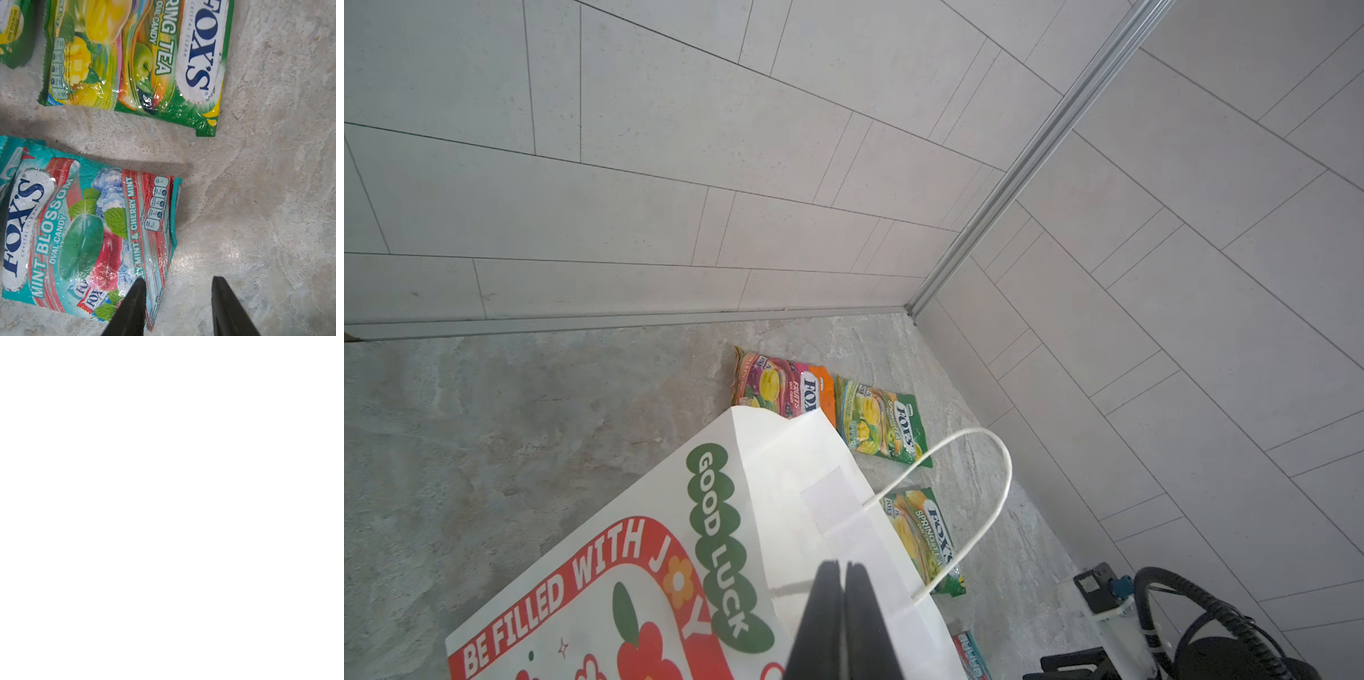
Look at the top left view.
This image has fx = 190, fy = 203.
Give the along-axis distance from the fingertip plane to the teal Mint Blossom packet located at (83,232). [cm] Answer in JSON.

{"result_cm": 6.0}

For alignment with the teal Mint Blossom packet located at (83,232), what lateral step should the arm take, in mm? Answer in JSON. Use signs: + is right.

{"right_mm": -77}

